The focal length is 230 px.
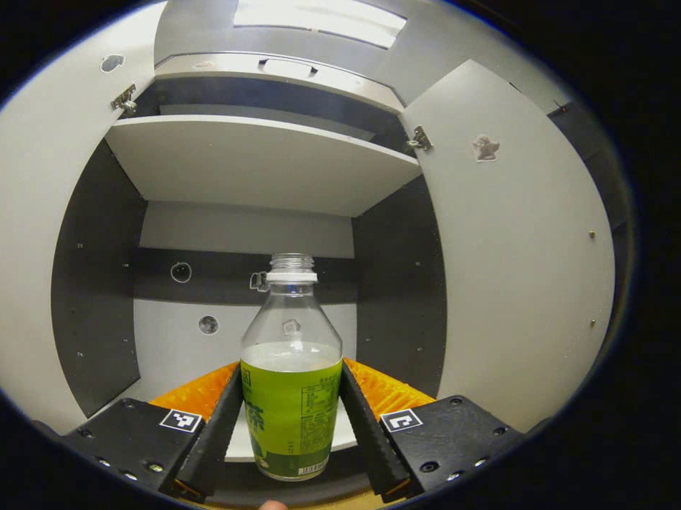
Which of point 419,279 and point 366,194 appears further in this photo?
point 366,194

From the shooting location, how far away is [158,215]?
33.2 cm

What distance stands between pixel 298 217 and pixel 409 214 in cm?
22.4

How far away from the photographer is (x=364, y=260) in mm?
493

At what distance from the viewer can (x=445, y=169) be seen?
0.294 m

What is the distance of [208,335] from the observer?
0.345 m

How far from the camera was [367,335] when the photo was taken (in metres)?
0.453

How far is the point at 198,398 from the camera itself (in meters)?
0.076

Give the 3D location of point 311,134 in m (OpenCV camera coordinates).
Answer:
(-0.029, -0.173, 0.256)

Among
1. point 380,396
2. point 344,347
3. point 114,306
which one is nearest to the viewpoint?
point 380,396

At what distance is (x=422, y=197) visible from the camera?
347mm

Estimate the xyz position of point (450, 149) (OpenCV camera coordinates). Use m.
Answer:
(0.171, -0.174, 0.281)

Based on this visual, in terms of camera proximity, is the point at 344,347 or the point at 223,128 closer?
the point at 223,128

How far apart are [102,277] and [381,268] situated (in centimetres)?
46.5

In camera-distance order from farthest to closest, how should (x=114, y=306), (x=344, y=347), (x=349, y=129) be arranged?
(x=344, y=347) → (x=349, y=129) → (x=114, y=306)

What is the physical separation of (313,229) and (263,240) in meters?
0.111

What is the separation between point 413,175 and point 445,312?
0.827 feet

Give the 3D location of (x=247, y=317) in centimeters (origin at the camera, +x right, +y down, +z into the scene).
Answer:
(-16.7, 13.2, 38.4)

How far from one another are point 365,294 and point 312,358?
385mm

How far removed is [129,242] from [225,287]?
0.203 metres

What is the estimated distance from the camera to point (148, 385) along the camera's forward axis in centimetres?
25.3

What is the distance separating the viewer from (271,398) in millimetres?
90

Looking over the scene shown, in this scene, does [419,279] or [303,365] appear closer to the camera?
[303,365]
